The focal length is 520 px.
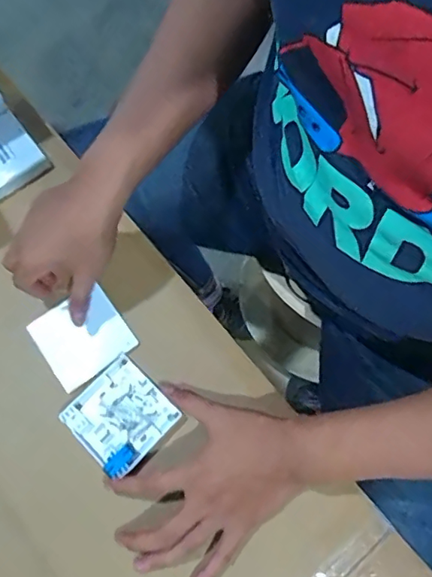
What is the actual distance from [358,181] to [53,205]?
281 millimetres

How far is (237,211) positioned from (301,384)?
59.0 cm

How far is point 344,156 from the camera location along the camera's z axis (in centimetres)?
30.7

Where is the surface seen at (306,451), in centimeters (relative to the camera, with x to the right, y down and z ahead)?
(7.6, 13.7, 43.5)

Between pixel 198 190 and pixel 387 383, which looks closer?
pixel 387 383

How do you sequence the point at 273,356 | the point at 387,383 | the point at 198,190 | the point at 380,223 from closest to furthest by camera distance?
the point at 380,223, the point at 387,383, the point at 198,190, the point at 273,356

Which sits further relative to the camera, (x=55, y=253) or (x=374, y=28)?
(x=55, y=253)

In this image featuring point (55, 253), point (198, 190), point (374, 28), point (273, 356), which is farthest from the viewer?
point (273, 356)

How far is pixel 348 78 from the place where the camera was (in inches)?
10.40

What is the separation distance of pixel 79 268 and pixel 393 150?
311mm

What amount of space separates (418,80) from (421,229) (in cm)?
9.5

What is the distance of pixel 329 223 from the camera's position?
13.79 inches

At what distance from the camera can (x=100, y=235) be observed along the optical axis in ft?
1.541

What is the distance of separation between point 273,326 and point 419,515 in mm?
464

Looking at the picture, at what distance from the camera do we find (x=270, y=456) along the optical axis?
0.450 metres

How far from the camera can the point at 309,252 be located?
43.6cm

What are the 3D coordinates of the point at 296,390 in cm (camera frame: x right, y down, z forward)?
(16.5, 20.9, 105.9)

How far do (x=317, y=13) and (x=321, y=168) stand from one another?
0.092 metres

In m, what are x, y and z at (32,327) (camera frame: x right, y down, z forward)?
(-0.193, 0.041, 0.547)

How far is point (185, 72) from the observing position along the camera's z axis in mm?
446

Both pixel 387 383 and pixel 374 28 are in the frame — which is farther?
pixel 387 383

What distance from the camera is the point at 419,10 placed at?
0.699 feet

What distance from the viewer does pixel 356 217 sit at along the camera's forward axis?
0.326m
